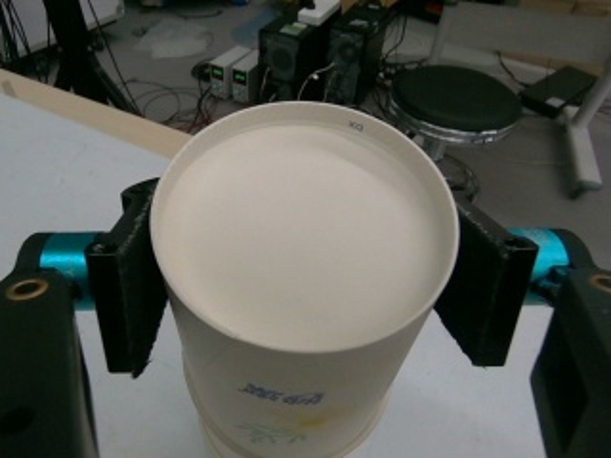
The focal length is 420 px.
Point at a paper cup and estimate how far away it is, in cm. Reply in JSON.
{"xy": [306, 231], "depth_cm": 9.0}
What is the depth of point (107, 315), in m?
0.080
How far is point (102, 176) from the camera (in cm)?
46.8
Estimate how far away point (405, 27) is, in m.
2.459
